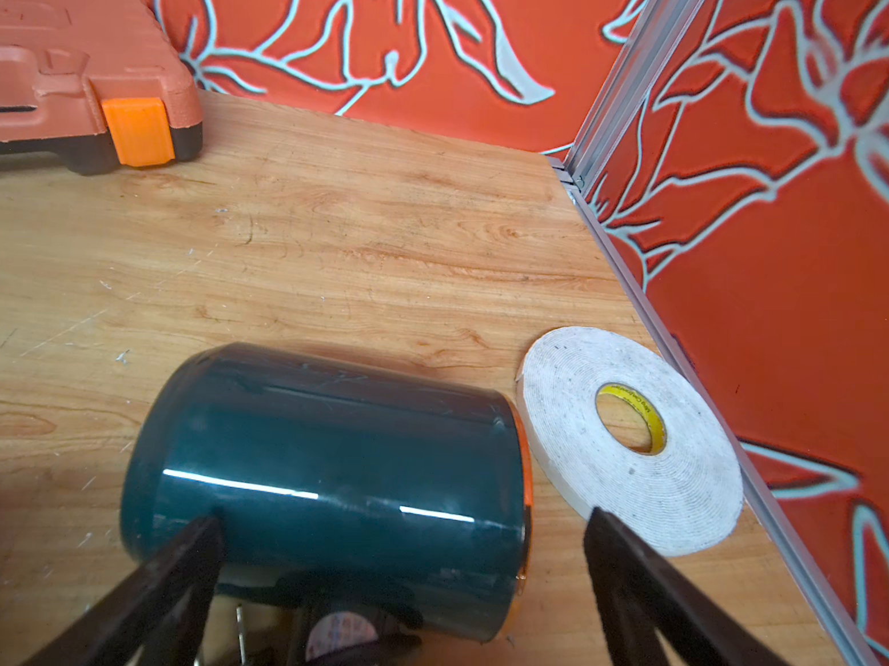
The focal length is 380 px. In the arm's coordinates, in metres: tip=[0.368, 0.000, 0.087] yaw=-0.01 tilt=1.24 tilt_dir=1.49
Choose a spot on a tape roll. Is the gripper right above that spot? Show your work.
Tape roll: at (673, 489)
Where the gripper would land: (405, 537)
Gap right in the picture ≈ 0.153 m
Gap up in the picture ≈ 0.049 m
Picture right, in the arm's axes = (cos(yaw), sin(yaw)) = (cos(-0.01), sin(-0.01)) = (1.000, -0.010)
Picture up, in the arm's axes = (-sin(yaw), cos(yaw)) = (0.010, 1.000)
Move = gap right × picture right + gap up × picture up = 0.153 × (1.000, -0.010) + 0.049 × (0.010, 1.000) = (0.153, 0.047) m
Target = tip + move = (0.368, 0.000) + (0.153, 0.047) = (0.521, 0.047) m
Length of the move = √(0.153² + 0.047²) = 0.160 m
Lined up (within 0.02 m)? 0.160 ≥ 0.02, so no
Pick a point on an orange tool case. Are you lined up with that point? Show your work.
Orange tool case: at (6, 65)
Where the gripper would land: (405, 537)
Gap right in the picture ≈ -0.243 m
Gap up in the picture ≈ 0.229 m
Picture right, in the arm's axes = (cos(yaw), sin(yaw)) = (cos(-0.01), sin(-0.01)) = (1.000, -0.010)
Picture up, in the arm's axes = (-sin(yaw), cos(yaw)) = (0.010, 1.000)
Move = gap right × picture right + gap up × picture up = -0.243 × (1.000, -0.010) + 0.229 × (0.010, 1.000) = (-0.241, 0.231) m
Target = tip + move = (0.368, 0.000) + (-0.241, 0.231) = (0.127, 0.231) m
Length of the move = √((-0.241)² + 0.231²) = 0.334 m
Lined up (within 0.02 m)? 0.334 ≥ 0.02, so no
